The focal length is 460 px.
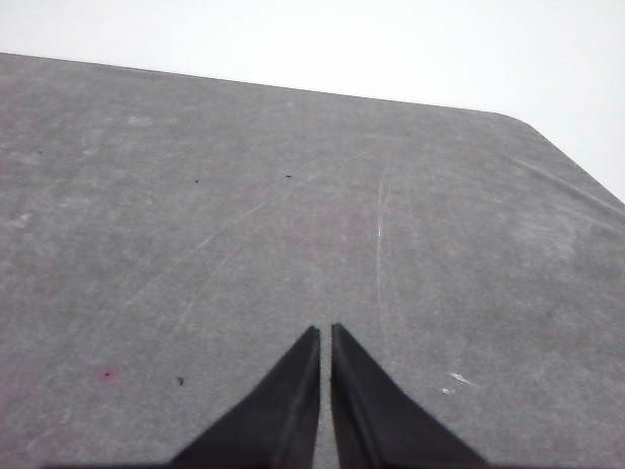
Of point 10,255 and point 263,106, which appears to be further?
point 263,106

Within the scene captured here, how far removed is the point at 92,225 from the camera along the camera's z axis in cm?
34.2

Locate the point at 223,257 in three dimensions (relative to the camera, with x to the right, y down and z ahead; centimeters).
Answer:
(-6.4, 1.7, 32.9)

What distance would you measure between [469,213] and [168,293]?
0.933 feet

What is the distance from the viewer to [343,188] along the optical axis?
442 mm

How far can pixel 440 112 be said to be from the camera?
686mm

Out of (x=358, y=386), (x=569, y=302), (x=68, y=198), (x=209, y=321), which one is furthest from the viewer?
(x=68, y=198)

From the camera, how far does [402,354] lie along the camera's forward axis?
0.903 feet

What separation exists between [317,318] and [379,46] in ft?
1.621

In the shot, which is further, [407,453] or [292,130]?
[292,130]

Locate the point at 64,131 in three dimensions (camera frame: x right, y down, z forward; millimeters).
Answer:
(-246, -103, 463)

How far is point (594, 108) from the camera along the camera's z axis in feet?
2.324

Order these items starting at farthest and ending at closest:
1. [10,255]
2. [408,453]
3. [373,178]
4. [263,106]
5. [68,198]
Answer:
[263,106], [373,178], [68,198], [10,255], [408,453]

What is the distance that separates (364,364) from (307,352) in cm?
1.4

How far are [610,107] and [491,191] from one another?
39.0 centimetres

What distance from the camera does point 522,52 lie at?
0.662m

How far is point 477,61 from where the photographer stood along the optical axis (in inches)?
26.30

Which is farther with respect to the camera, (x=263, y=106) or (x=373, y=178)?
(x=263, y=106)

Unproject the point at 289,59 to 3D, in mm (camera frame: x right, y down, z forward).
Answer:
(-33, -252, 660)

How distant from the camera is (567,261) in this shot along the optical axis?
1.261ft

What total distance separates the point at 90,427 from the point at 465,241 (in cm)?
30.3

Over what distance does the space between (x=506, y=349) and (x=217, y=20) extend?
1.836 feet

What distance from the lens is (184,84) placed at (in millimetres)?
629
